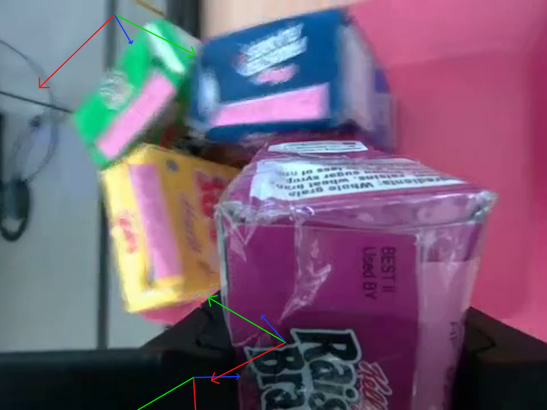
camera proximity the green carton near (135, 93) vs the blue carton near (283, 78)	The blue carton
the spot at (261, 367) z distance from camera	6.2cm
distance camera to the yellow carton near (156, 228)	16.7cm
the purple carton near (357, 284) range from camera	5.6cm
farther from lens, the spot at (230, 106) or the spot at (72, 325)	The spot at (72, 325)
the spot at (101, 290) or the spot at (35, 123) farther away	The spot at (35, 123)
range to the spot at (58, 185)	179.3cm
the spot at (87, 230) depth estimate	168.7cm
